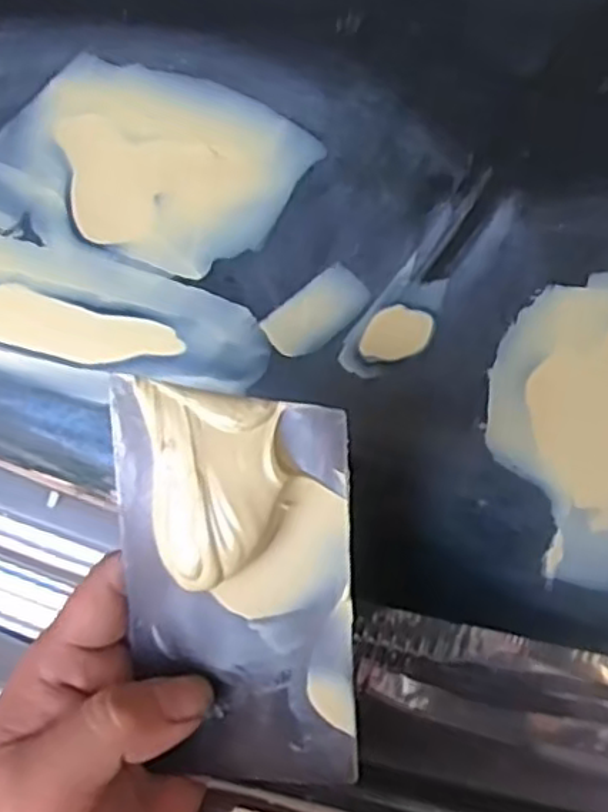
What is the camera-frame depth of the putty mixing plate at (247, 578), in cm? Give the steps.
Edges: (224, 394), (234, 782)
True span parallel to the image plane ≈ 12.4 cm
Span in pixels = √((234 - 224)² + (782 - 394)²) = 388 px
Focal length ≈ 800 px
Depth = focal length × true span / span in pixels = 800 × 12.4 / 388 = 25.6 cm
